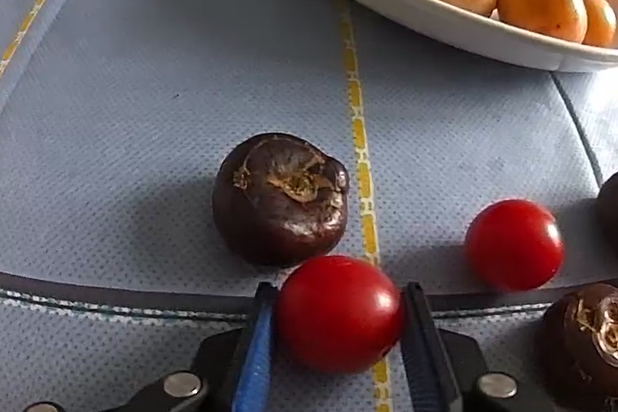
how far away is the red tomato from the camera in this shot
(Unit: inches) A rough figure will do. ~4 inches
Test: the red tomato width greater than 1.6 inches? No
